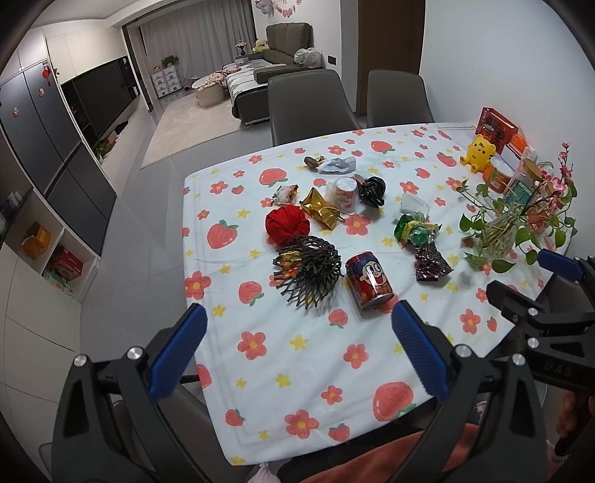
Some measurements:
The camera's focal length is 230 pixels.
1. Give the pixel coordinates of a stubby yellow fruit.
Not found
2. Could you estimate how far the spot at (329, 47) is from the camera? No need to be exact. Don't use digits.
One hundred seventy-five centimetres
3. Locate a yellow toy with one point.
(479, 152)
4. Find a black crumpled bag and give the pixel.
(372, 190)
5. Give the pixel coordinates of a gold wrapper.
(321, 207)
